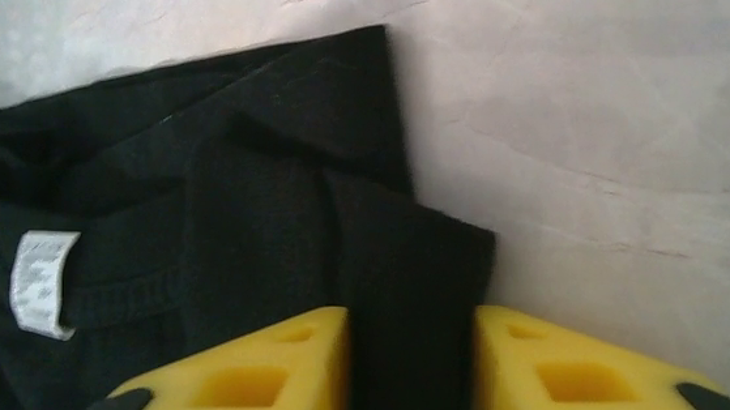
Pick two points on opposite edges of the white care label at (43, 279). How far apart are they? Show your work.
True size ≈ 2.9 cm
Edge pixels: (40, 333), (47, 231)
Size in the image = sqrt((47 - 40)^2 + (333 - 231)^2) = 102 px
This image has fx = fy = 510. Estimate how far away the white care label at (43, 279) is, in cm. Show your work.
Depth = focal length * true size / size in the image = 510 * 2.9 / 102 = 14.5 cm
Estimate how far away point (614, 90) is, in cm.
8.0
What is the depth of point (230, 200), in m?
0.12
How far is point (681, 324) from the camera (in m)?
0.07
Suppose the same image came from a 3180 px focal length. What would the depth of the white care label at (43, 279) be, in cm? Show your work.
Depth = focal length * true size / size in the image = 3180 * 2.9 / 102 = 90.4 cm
